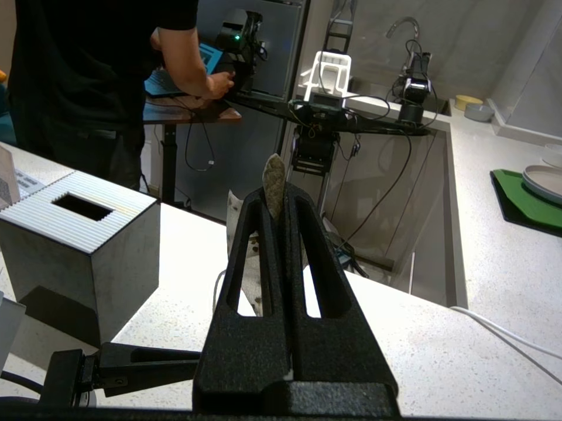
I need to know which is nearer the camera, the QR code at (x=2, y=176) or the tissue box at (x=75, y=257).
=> tissue box
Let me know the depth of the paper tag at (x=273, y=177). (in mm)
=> 123
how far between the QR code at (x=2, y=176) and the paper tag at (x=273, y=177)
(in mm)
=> 585
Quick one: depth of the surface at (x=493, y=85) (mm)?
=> 1803
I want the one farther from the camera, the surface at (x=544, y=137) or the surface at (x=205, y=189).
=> surface at (x=205, y=189)
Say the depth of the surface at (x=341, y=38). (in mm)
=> 1409
